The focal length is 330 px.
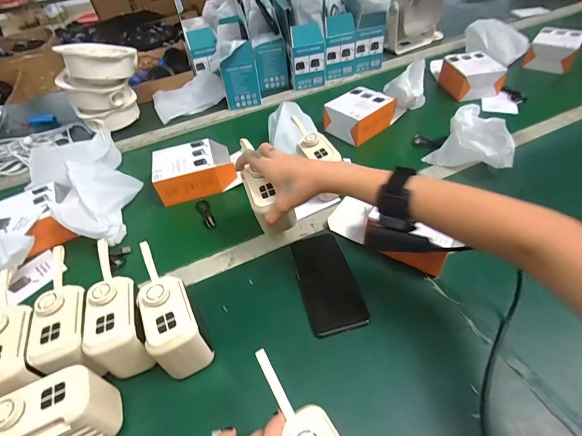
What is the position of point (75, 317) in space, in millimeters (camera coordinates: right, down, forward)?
(-240, 110, 364)

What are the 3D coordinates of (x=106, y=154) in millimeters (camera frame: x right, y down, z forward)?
(-379, -129, 669)

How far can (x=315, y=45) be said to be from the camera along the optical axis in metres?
0.82

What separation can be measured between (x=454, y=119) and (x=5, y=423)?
2.389 feet

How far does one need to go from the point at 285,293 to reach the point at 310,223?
138mm

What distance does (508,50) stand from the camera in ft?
2.75

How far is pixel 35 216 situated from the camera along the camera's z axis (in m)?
0.53

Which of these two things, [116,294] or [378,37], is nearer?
[116,294]

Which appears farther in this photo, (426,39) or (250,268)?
(426,39)

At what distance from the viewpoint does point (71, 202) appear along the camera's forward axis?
1.725ft

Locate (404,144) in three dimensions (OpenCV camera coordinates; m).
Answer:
(0.267, -0.172, 0.770)

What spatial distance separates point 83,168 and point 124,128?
293mm

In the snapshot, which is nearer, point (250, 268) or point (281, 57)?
point (250, 268)

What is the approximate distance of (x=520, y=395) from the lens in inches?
13.69

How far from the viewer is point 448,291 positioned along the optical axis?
445 millimetres

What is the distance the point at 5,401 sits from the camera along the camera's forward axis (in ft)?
0.96

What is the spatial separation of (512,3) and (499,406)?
1.72 metres

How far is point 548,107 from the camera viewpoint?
95.0 centimetres

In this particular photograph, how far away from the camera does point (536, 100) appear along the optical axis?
3.173 feet

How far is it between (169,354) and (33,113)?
1.57 meters

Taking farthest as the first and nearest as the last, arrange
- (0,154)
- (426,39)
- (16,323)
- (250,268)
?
(426,39)
(0,154)
(250,268)
(16,323)

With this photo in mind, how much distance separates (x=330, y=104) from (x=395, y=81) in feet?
0.51

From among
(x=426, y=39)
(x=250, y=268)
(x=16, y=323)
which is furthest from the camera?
(x=426, y=39)
